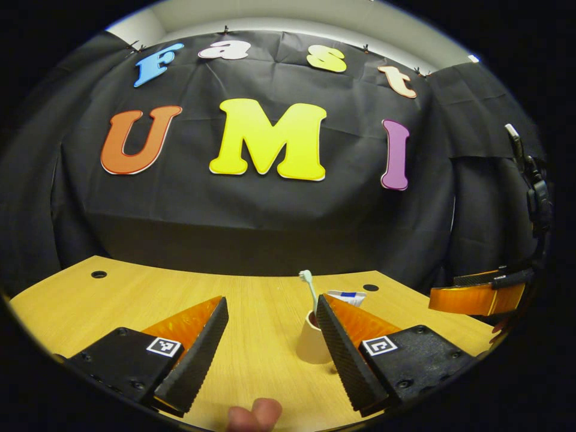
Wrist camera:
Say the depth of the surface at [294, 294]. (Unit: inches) It's about 18.8 in away.
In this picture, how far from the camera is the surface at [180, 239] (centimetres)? 50.1 cm, roughly.
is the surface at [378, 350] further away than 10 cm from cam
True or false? False
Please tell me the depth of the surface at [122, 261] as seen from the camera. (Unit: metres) I'd estimate 0.455 m.
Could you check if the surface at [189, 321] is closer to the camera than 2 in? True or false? False
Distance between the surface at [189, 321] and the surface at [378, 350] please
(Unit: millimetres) 105 mm
